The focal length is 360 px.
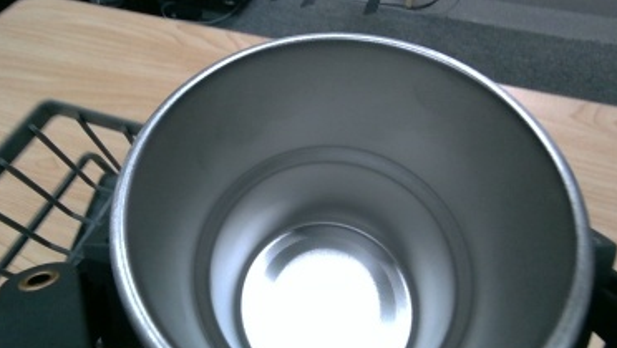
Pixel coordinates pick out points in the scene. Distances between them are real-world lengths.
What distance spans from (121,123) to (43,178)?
16.4 centimetres

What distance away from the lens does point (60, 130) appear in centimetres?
29.6

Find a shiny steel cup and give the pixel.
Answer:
(345, 221)

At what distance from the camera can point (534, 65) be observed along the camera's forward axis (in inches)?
49.58

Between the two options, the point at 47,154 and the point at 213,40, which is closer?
the point at 47,154

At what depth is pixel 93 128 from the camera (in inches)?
11.66

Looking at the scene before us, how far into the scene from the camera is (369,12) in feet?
4.74

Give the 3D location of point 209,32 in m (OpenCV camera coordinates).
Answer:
(-0.100, -0.144, 0.360)

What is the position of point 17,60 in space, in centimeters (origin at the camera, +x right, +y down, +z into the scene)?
(-28.9, -11.3, 34.6)

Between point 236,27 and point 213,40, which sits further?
point 236,27

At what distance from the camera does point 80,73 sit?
1.090ft

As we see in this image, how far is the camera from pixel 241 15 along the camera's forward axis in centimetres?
145.2

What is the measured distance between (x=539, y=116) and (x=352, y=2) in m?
1.37

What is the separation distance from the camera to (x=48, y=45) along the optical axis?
35.6 cm

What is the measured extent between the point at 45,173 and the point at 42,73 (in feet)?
0.41

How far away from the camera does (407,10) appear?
144.4 cm

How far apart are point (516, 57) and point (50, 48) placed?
4.574 ft

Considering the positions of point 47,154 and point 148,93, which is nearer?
point 47,154
